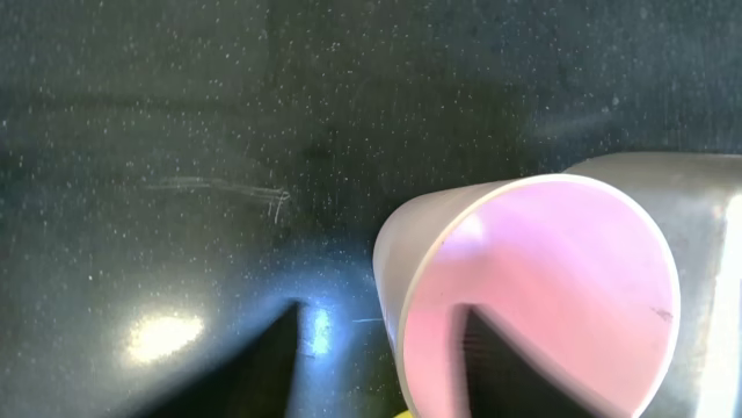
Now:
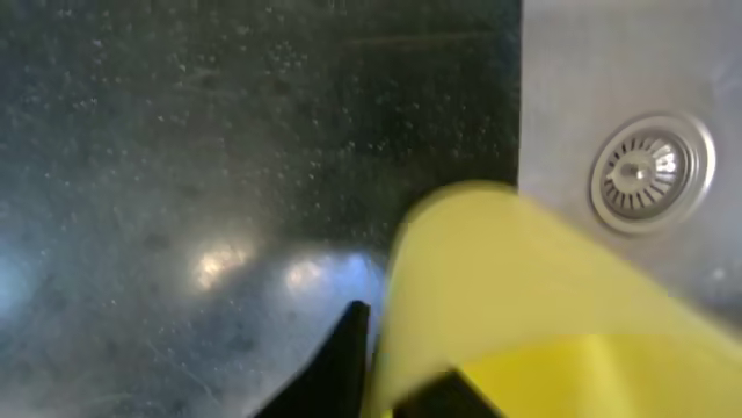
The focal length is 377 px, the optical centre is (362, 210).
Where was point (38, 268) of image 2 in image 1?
out of view
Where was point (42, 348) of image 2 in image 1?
out of view
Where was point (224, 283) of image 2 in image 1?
out of view
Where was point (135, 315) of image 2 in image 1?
out of view
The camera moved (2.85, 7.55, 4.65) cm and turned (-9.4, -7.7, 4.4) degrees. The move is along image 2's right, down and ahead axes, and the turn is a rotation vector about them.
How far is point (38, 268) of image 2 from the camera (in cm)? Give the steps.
Same point in image 1: out of view, so can't triangulate
Estimated depth ≈ 13.5 cm
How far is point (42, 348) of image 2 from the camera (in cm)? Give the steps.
Same point in image 1: out of view, so can't triangulate
Estimated depth ≈ 14.2 cm
